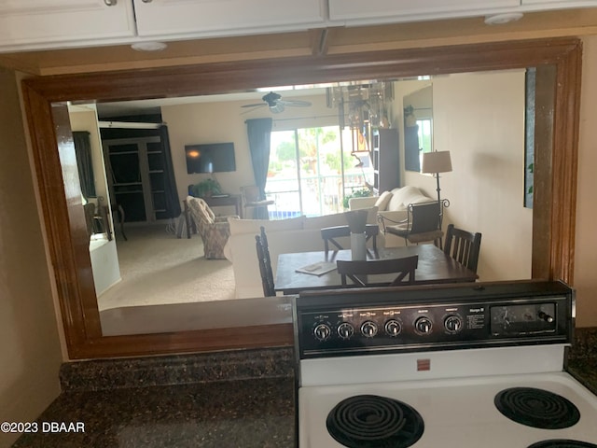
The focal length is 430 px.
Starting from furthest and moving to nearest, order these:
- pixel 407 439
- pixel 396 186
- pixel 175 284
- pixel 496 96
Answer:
1. pixel 396 186
2. pixel 175 284
3. pixel 496 96
4. pixel 407 439

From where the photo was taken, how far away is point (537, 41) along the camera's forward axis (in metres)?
1.07

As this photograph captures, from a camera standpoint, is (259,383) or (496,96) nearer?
(259,383)

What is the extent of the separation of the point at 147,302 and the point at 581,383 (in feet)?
13.5

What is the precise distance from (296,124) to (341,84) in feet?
23.0

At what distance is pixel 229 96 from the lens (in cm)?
746

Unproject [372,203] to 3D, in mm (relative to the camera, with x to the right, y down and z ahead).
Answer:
(1097, -297, 6371)

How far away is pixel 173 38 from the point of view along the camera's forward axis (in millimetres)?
820

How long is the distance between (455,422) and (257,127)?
7451mm

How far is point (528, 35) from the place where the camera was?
3.54ft

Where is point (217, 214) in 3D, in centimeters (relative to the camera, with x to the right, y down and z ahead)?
(-149, -18, 796)

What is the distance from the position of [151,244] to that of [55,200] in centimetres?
651

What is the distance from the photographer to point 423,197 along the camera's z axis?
5195 millimetres

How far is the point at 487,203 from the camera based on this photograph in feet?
13.3

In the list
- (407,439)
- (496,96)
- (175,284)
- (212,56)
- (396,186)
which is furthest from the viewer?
(396,186)

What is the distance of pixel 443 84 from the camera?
15.9 ft

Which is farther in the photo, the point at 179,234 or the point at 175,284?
the point at 179,234

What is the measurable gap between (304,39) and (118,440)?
3.30 feet

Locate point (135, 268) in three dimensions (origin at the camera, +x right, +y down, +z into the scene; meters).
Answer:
(-2.22, 0.60, 5.86)

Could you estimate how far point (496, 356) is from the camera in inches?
45.6

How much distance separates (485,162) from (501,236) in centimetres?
73

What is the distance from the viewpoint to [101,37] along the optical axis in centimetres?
81

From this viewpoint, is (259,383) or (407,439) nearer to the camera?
(407,439)
